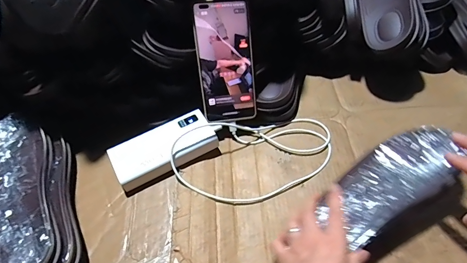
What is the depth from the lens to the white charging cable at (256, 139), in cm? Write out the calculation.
Edges: (169, 164), (330, 158)
True span parallel to the image plane ~ 23.6 cm
Span in the image = sqrt((330 - 169)**2 + (164 - 158)**2) = 161 px
Focal length ~ 310 px
Distance = focal length * true span / span in the image = 310 * 23.6 / 161 = 45.4 cm
